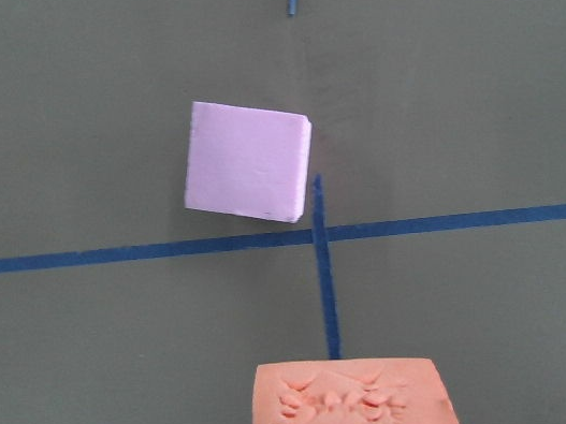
### Camera-to-pink block at <247, 171> range, in centimeters?
27.5

### To grasp the pink block at <247, 171>, what opening width is needed, in centimeters?
6.6

